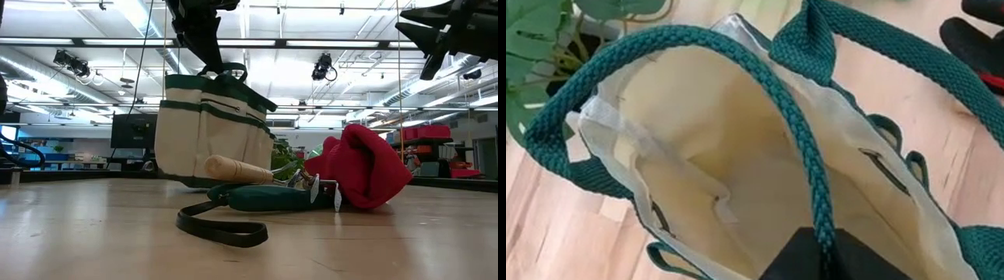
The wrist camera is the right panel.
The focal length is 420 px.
Distance from the fingertips to the cream gardening bag at (717, 187): 2 inches.
